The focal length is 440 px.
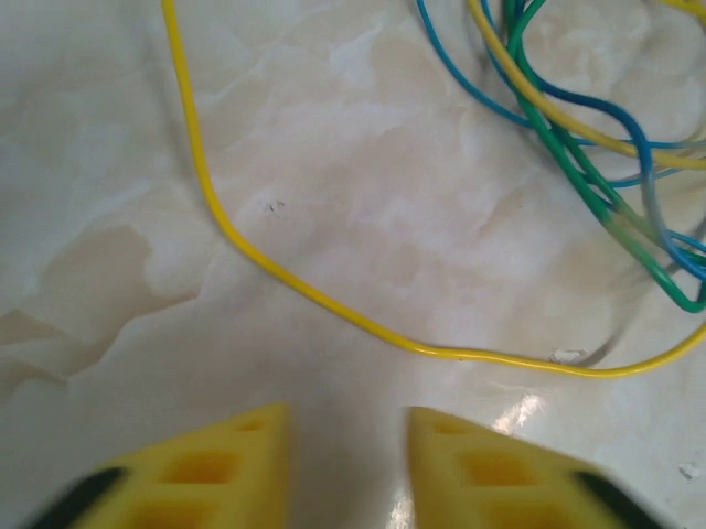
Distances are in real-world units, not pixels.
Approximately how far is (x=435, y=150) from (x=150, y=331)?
0.091 m

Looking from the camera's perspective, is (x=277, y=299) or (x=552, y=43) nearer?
(x=277, y=299)

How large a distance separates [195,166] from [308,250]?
1.41 inches

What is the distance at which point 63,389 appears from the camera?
97 millimetres

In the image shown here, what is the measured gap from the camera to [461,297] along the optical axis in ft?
0.400

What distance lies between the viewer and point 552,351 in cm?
12.6

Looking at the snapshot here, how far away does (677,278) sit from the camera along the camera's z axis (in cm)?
14.0

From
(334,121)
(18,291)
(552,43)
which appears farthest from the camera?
(552,43)

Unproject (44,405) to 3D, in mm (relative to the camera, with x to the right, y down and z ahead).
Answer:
(-67, 30, 95)

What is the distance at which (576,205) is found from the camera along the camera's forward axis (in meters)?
0.135

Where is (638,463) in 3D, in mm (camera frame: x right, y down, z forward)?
(86, 58, 127)

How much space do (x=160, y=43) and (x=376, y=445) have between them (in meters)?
0.119

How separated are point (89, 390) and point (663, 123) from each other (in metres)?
0.192

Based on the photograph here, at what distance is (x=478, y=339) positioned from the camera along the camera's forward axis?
4.77 inches

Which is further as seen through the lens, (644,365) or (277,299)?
(644,365)

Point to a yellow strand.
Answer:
[332, 308]

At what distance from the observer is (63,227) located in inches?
4.00

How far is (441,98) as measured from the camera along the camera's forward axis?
130 millimetres
